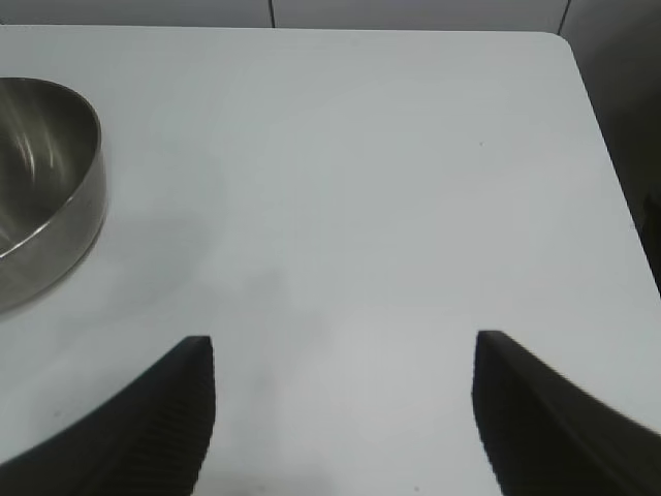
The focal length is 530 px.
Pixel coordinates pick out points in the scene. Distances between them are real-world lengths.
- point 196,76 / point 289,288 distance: 28.8 cm
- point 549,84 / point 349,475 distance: 44.0 cm
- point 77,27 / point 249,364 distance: 48.4 cm
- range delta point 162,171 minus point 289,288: 7.8 cm
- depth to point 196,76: 56.2 cm
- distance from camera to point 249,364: 35.9 cm
